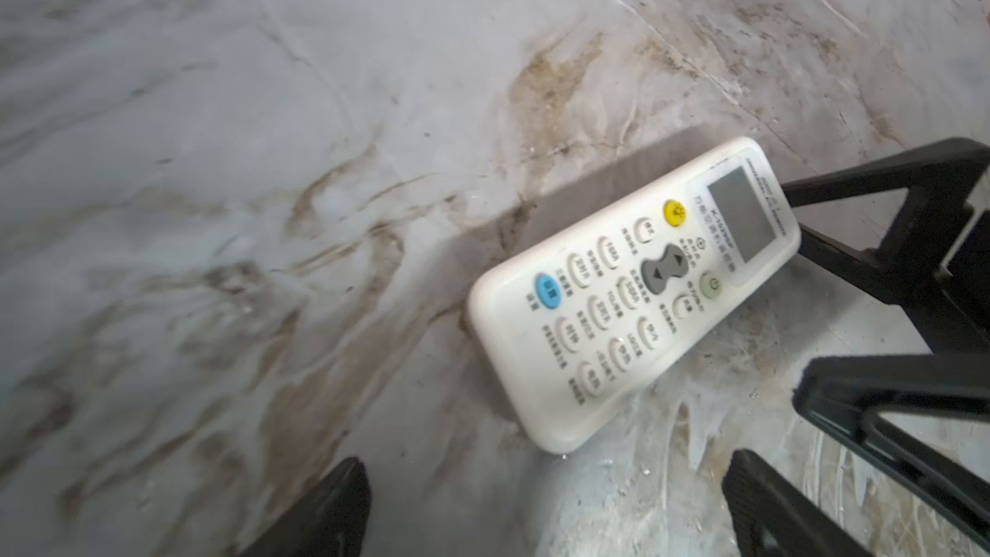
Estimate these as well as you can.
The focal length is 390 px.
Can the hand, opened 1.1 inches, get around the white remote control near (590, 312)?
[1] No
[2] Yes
[1]
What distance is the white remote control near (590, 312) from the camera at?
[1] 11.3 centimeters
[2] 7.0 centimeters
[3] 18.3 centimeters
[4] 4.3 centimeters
[1]
